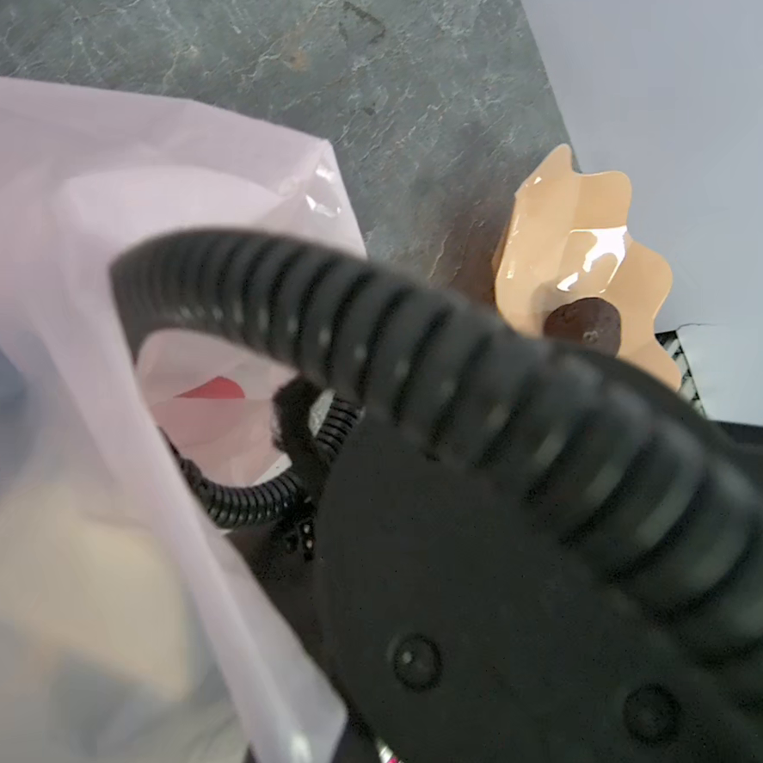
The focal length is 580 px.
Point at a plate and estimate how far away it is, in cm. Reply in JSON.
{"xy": [572, 243], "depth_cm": 53.3}
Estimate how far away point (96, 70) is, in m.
0.321
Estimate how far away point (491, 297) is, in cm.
49.4
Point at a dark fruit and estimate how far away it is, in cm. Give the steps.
Position in the image: (585, 323)
Endpoints: (552, 312), (621, 331)
Apparent size = √((621 − 552)² + (331 − 312)²) = 72 px
Physical size ≈ 5.7 cm
Distance = focal length × physical size / apparent size = 580 × 5.7 / 72 = 45.9 cm
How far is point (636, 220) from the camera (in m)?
0.642
